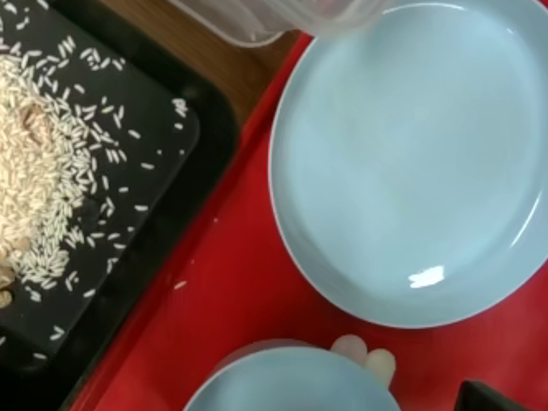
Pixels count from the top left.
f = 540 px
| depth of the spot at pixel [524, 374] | 36.0 centimeters |
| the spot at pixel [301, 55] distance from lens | 26.7 centimeters |
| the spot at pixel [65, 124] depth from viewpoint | 25.0 centimeters |
